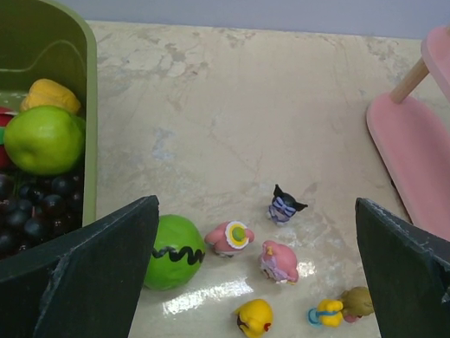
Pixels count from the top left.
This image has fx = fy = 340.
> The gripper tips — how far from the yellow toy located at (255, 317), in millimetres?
about 263 mm
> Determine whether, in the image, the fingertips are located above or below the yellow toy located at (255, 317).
above
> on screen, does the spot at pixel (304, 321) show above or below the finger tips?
below
